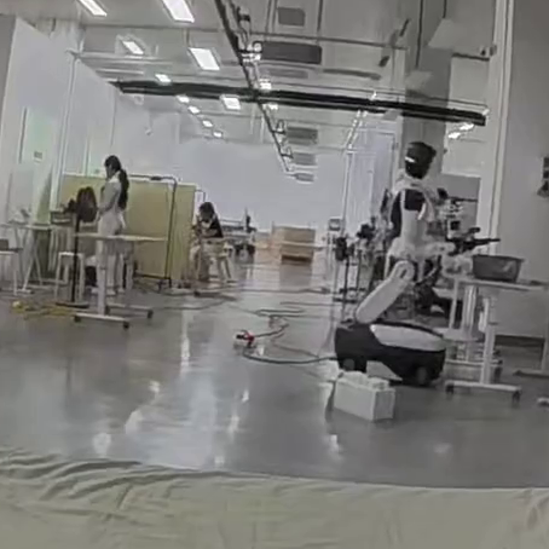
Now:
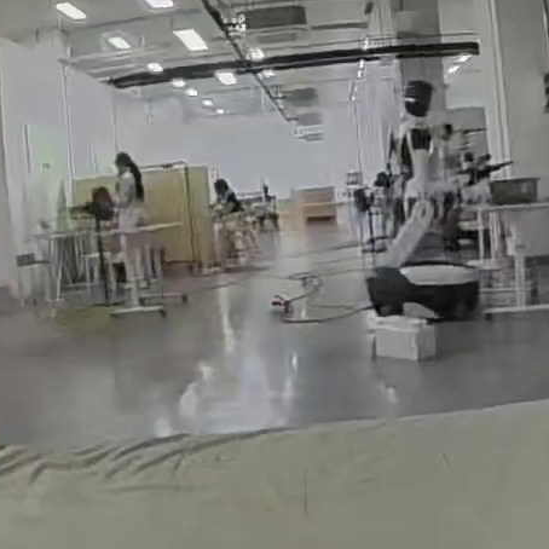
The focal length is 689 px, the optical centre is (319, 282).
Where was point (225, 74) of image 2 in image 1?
[230, 98]
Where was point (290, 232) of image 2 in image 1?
[264, 267]
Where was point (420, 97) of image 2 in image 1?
[420, 158]
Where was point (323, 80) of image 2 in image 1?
[325, 123]
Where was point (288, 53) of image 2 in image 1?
[296, 90]
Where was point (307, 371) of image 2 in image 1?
[258, 410]
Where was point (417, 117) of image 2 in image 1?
[414, 178]
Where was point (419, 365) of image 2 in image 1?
[372, 425]
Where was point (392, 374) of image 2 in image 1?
[344, 429]
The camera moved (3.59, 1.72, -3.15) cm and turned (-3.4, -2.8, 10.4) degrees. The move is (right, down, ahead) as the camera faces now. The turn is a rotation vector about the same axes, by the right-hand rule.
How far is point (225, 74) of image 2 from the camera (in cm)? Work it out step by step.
Same point in image 1: (230, 98)
Lens distortion: too large to triangulate
Depth ≈ 719.1 cm
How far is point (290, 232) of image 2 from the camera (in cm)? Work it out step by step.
Same point in image 1: (264, 267)
Lens distortion: small
Corrected for the turn = (264, 267) rotated by (3.4, 2.8, -10.4) degrees = (292, 233)
Disparity in x = 292 - 290 = 2 px, too small to triangulate
Depth ≈ 698.1 cm
